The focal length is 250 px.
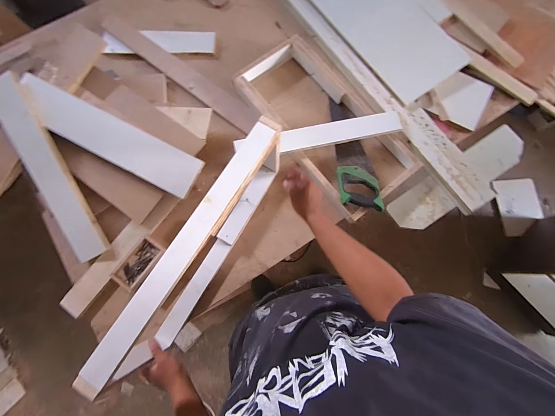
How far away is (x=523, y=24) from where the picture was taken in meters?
0.845

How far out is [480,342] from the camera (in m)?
0.248

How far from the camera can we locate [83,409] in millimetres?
1213

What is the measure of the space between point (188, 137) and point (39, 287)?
4.390 feet

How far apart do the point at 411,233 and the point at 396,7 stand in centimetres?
105.3

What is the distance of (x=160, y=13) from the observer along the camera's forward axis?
921 millimetres

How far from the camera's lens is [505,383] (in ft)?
0.634

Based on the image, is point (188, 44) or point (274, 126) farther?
point (188, 44)

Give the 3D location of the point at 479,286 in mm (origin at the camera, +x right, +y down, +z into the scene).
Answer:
(1102, 429, 1358)

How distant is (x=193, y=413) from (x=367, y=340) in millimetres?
416

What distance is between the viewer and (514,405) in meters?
0.180

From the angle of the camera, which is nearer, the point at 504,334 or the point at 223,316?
the point at 504,334

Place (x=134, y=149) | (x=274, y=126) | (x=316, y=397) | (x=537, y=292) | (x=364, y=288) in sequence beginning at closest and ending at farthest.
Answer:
(x=316, y=397) < (x=364, y=288) < (x=274, y=126) < (x=134, y=149) < (x=537, y=292)

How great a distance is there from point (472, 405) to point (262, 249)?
1.961 ft

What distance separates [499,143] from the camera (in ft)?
2.570

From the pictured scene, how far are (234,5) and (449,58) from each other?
764mm

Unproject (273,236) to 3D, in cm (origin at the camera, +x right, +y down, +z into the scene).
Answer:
(-1.3, 8.4, 75.0)

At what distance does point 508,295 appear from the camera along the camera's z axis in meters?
1.290

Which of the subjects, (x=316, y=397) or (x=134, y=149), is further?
(x=134, y=149)

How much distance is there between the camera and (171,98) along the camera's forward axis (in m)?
0.834

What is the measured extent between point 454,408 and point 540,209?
1.869 meters

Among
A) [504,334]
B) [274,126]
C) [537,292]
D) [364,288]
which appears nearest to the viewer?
[504,334]

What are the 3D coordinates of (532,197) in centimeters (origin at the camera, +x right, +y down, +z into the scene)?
(149.0, -6.0, 145.8)
